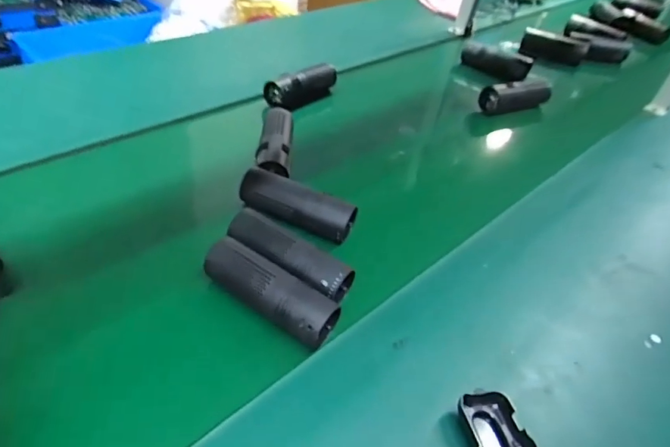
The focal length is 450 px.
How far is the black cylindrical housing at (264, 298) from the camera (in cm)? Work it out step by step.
Edge pixels: (207, 252), (330, 331)
Real size ≈ 16.7 cm
Size in pixels = sqrt((330 - 207)^2 + (331 - 252)^2) = 146 px
Distance = focal length * real size / size in pixels = 450 * 16.7 / 146 = 51.5 cm
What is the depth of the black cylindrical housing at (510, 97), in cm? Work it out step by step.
Edge pixels: (478, 102), (551, 90)
Real size ≈ 16.5 cm
Size in pixels = sqrt((551 - 478)^2 + (102 - 90)^2) = 74 px
Distance = focal length * real size / size in pixels = 450 * 16.5 / 74 = 100.3 cm
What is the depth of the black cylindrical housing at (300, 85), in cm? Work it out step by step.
Edge pixels: (264, 99), (337, 74)
Real size ≈ 15.9 cm
Size in pixels = sqrt((337 - 264)^2 + (99 - 74)^2) = 77 px
Distance = focal length * real size / size in pixels = 450 * 15.9 / 77 = 92.9 cm
